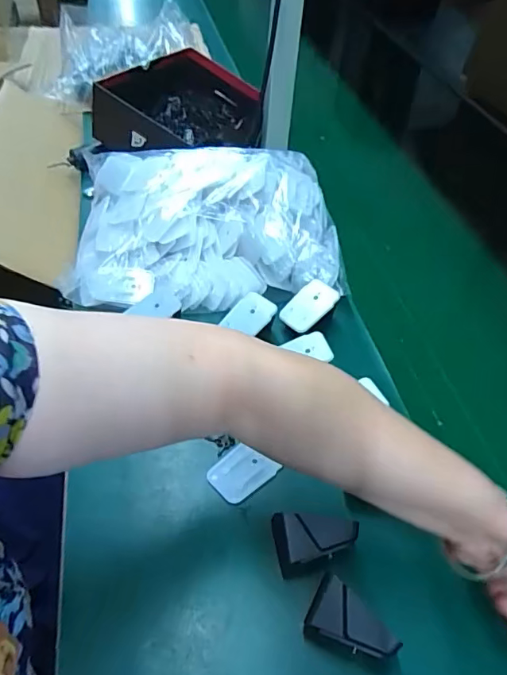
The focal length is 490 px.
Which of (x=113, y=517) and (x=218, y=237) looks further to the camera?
(x=218, y=237)

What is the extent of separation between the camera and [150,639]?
361mm

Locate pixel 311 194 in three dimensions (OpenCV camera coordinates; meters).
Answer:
(0.077, -0.187, 0.653)

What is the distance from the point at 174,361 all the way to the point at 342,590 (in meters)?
0.218

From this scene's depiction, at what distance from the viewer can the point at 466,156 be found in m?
1.180

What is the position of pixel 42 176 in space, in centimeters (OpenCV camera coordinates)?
(-44.8, -34.1, 105.6)

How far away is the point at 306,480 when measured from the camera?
45.3cm

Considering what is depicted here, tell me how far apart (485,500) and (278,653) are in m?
0.191

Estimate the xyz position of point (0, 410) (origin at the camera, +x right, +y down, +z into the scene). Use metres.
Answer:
(-0.109, 0.031, 0.209)

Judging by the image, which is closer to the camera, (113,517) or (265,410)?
(265,410)

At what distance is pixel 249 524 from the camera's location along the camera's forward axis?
0.427 m

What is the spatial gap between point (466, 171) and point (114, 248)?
947 mm

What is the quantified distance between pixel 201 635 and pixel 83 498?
5.99 inches

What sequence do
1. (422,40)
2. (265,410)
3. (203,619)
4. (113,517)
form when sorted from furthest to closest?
1. (422,40)
2. (113,517)
3. (203,619)
4. (265,410)

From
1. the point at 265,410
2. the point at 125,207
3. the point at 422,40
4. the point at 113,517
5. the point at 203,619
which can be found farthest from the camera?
the point at 422,40

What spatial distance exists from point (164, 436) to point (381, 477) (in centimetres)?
14.9

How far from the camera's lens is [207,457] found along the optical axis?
470 millimetres

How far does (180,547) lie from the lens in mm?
413

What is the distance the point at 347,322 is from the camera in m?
0.631

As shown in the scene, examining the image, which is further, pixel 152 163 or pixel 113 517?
pixel 152 163

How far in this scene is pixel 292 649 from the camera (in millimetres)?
363

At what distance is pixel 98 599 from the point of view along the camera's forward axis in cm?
37.8

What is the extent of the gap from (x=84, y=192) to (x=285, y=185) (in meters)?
0.322
